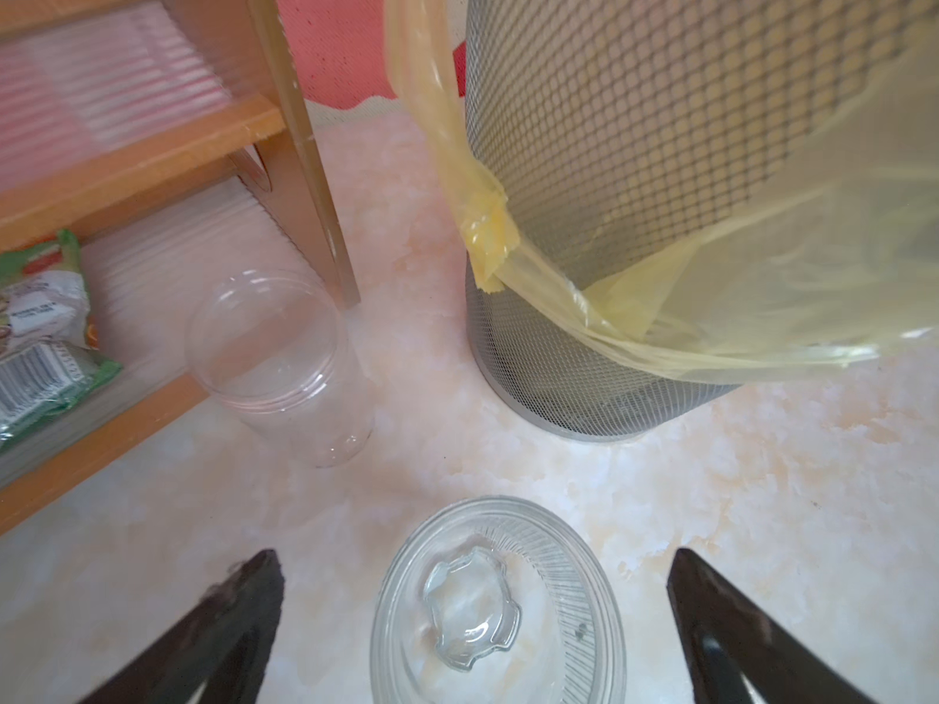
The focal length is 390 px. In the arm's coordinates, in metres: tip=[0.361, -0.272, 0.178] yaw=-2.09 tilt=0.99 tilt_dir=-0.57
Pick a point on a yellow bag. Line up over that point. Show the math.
Yellow bag: at (756, 304)
Spot straight below the gripper: (454, 578)
Error right in the picture ≈ 0.057 m
Error up in the picture ≈ 0.046 m
Picture right, in the arm's axes = (cos(yaw), sin(yaw)) = (cos(-2.09), sin(-2.09)) = (-0.496, -0.868)
Picture up, in the arm's axes = (-sin(yaw), cos(yaw)) = (0.868, -0.496)
Move = error right · picture right + error up · picture up = 0.057 · (-0.496, -0.868) + 0.046 · (0.868, -0.496) = (0.012, -0.072) m
Goal = tip + move = (0.361, -0.272) + (0.012, -0.072) = (0.373, -0.344) m
Distance to move = √(0.012² + (-0.072)²) = 0.073 m
Lined up to begin with (within 0.02 m)? 0.073 ≥ 0.02, so no
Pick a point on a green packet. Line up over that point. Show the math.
Green packet: at (13, 365)
Spot straight below the gripper: (454, 578)
Error right in the picture ≈ -0.254 m
Error up in the picture ≈ 0.098 m
Picture right, in the arm's axes = (cos(yaw), sin(yaw)) = (cos(-2.09), sin(-2.09)) = (-0.496, -0.868)
Picture up, in the arm's axes = (-sin(yaw), cos(yaw)) = (0.868, -0.496)
Move = error right · picture right + error up · picture up = -0.254 · (-0.496, -0.868) + 0.098 · (0.868, -0.496) = (0.211, 0.172) m
Goal = tip + move = (0.361, -0.272) + (0.211, 0.172) = (0.572, -0.100) m
Distance to move = √(0.211² + 0.172²) = 0.272 m
Lined up to begin with (within 0.02 m)? 0.272 ≥ 0.02, so no
